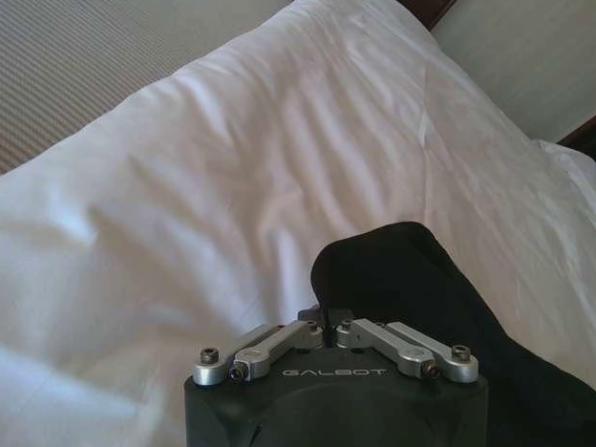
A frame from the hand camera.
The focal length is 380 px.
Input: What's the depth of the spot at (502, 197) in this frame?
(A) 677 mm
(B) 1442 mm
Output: A
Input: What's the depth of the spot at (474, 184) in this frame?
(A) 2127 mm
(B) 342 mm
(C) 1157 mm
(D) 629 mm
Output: D
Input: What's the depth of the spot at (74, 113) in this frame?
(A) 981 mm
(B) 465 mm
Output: B
